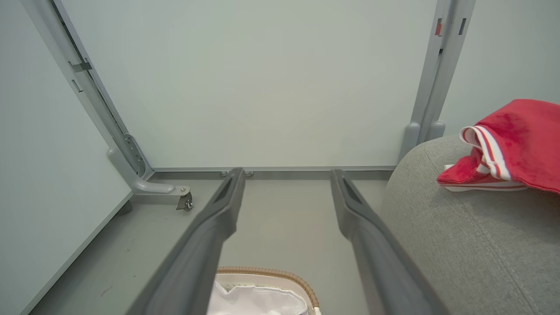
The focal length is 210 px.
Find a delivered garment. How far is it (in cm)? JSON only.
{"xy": [512, 162], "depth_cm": 19.3}
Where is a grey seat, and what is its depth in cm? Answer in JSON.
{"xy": [479, 236], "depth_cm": 21.3}
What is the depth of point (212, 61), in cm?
54.7
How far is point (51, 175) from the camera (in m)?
0.476
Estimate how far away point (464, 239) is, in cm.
22.4
